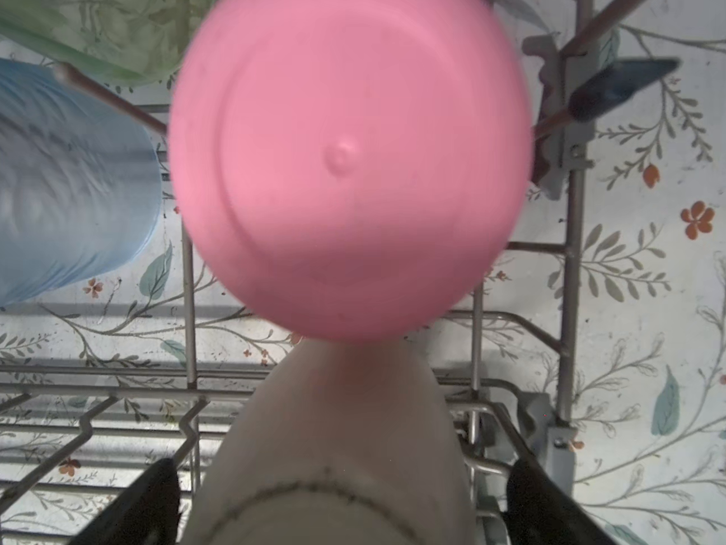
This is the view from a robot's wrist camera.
**need to line up on the pink cup located at <350, 115>, how much each way
A) right 0 centimeters / up 8 centimeters
B) right 0 centimeters / down 8 centimeters**
A)

**Say the depth of the pink cup located at <350, 115>.
A) 6 centimeters
B) 9 centimeters**
A)

